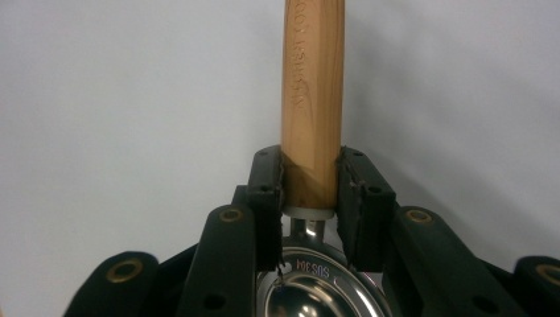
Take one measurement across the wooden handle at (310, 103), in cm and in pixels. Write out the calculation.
Real size ≈ 1.9 cm
Edge pixels: (283, 103), (341, 104)
Apparent size = √((341 - 283)² + (104 - 103)²) = 58 px
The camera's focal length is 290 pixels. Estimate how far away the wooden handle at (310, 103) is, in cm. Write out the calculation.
Distance from the camera = focal length × real size / apparent size = 290 × 1.9 / 58 = 9.5 cm
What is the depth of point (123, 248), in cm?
15.7
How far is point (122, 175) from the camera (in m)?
0.17
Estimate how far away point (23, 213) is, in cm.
18.0
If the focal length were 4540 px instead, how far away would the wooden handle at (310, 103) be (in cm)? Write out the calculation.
Distance from the camera = focal length × real size / apparent size = 4540 × 1.9 / 58 = 148.7 cm
